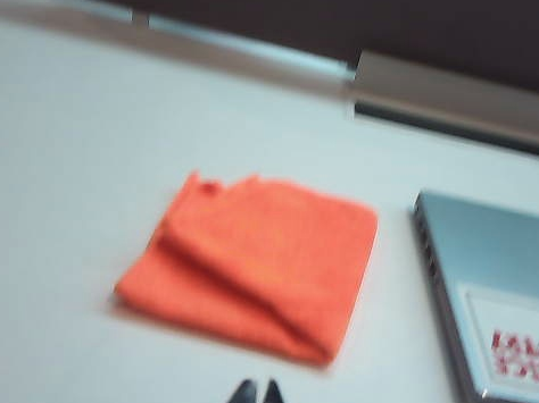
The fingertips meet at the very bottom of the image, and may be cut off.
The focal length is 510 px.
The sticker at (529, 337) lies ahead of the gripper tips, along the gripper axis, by 20.3 cm.
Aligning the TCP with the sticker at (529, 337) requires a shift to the right.
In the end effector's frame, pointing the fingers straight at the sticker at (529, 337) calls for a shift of 15.9 cm right and 18.2 cm down.
